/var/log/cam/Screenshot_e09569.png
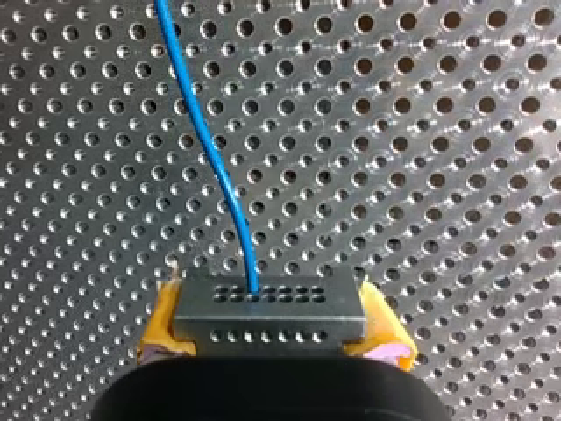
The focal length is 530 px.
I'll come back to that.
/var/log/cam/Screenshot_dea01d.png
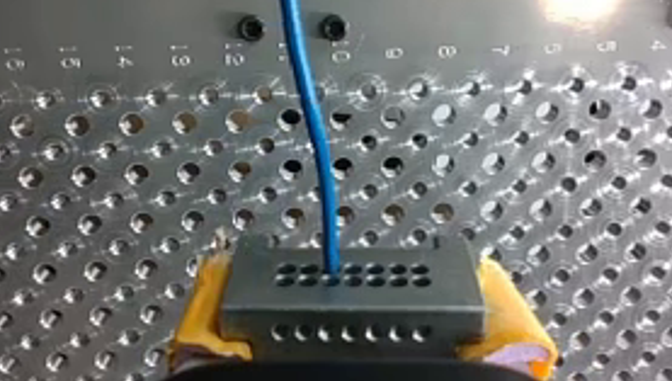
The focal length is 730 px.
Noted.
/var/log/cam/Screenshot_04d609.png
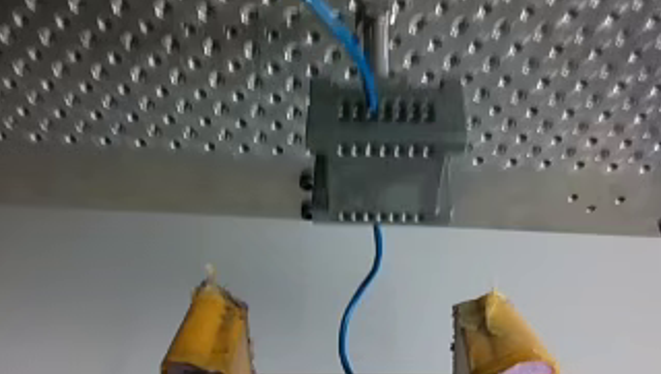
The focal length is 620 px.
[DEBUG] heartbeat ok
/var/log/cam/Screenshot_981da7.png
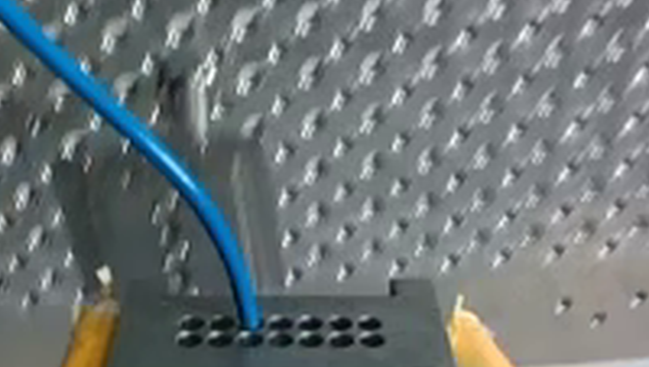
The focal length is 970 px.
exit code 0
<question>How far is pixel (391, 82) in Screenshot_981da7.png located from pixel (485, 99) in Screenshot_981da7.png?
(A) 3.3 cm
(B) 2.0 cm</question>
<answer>(A)</answer>
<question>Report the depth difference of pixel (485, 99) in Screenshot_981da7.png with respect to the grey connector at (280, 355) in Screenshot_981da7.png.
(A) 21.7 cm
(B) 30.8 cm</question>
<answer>(A)</answer>
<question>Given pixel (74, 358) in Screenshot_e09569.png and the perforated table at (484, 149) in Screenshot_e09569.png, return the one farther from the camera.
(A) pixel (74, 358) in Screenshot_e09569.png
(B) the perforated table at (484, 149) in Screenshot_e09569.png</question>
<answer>(A)</answer>
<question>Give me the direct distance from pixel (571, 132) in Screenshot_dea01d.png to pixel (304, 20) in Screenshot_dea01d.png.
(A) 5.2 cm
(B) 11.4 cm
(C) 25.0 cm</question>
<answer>(B)</answer>
